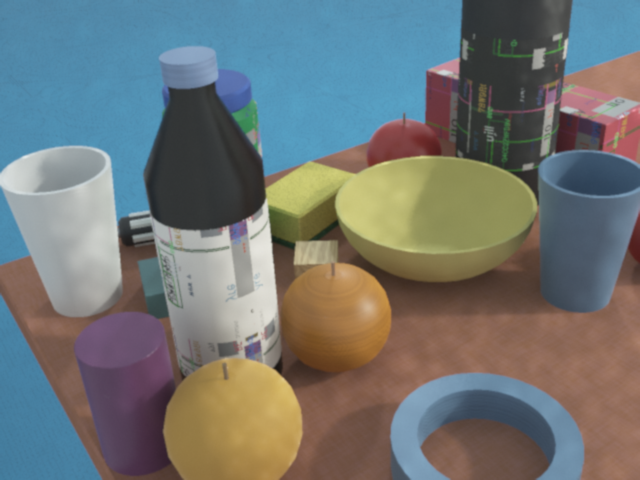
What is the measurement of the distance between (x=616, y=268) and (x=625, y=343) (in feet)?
0.17

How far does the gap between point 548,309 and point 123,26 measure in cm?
330.6

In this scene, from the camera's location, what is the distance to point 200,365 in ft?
1.61

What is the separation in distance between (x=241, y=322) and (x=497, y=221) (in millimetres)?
269

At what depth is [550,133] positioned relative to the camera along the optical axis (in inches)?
26.31

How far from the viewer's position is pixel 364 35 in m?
3.24

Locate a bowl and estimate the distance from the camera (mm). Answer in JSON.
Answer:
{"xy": [435, 216], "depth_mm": 677}

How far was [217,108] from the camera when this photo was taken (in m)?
0.43

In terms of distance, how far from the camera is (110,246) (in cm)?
57.9

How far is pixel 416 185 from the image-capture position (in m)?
0.68

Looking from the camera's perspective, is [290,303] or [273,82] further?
[273,82]

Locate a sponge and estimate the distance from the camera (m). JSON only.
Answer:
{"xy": [304, 204], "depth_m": 0.651}

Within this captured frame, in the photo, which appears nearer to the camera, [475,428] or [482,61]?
[475,428]

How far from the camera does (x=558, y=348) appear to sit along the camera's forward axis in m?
0.53

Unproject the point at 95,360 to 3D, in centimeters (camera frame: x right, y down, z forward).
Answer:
(-12.0, 6.5, 41.9)

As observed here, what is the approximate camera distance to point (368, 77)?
2.82 meters

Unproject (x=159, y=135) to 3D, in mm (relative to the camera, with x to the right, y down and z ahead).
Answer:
(-89, -58, 432)

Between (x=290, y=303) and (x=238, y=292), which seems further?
(x=290, y=303)

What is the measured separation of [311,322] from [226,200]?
4.11 inches
